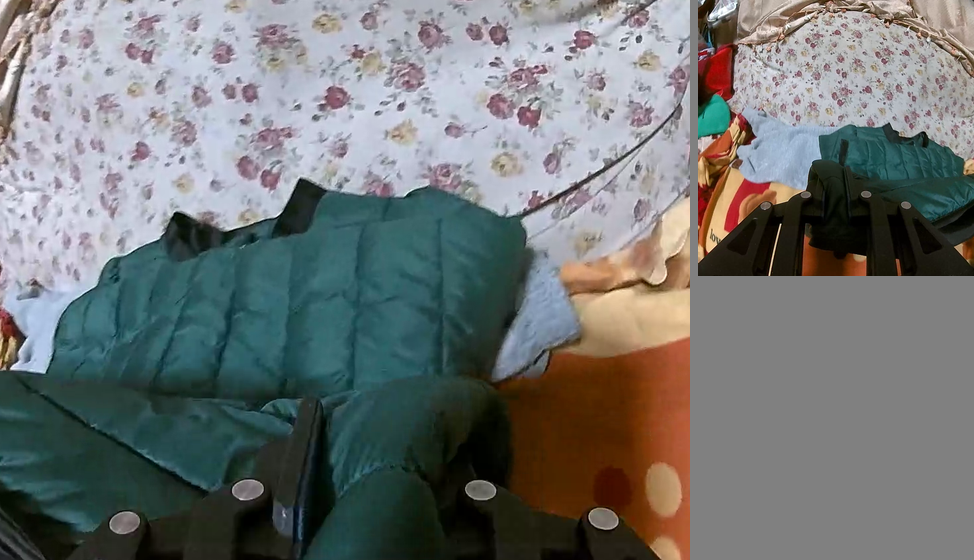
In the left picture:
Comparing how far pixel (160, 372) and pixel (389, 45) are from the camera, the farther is pixel (389, 45).
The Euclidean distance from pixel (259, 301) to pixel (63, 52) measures 53 cm.
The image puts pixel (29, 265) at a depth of 60 cm.
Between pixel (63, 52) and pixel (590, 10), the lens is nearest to pixel (590, 10).
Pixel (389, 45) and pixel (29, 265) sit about 71 cm from each other.
